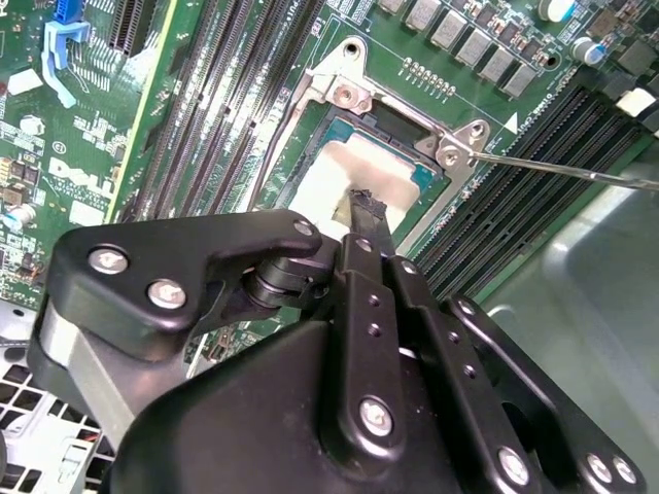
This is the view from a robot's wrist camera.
Which lies at a shorter distance from the camera: the surface at column 375, row 352 or the surface at column 550, row 387? Answer: The surface at column 375, row 352.
Can you see whether the surface at column 334, row 191 or the surface at column 467, row 284 is farther from the camera? Answer: The surface at column 467, row 284.
the depth at the surface at column 605, row 157? Answer: 157 mm.
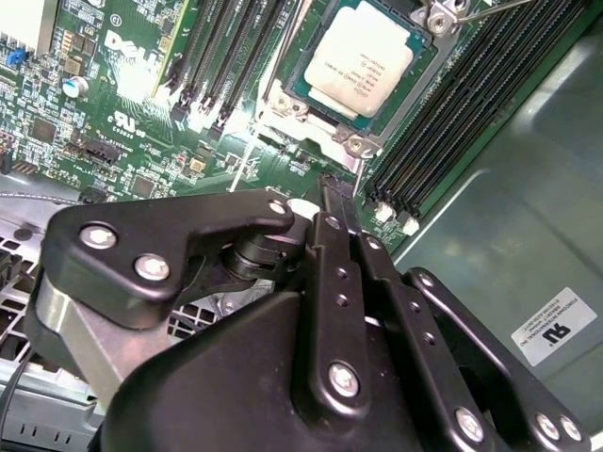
Which lies at a shorter distance from the camera: the surface at column 483, row 177 or the surface at column 293, row 41? Answer: The surface at column 293, row 41.
Can you see whether the surface at column 367, row 240 or the surface at column 122, row 31 is farther from the camera? Answer: The surface at column 122, row 31.
the depth at the surface at column 252, row 326? Answer: 77 mm.
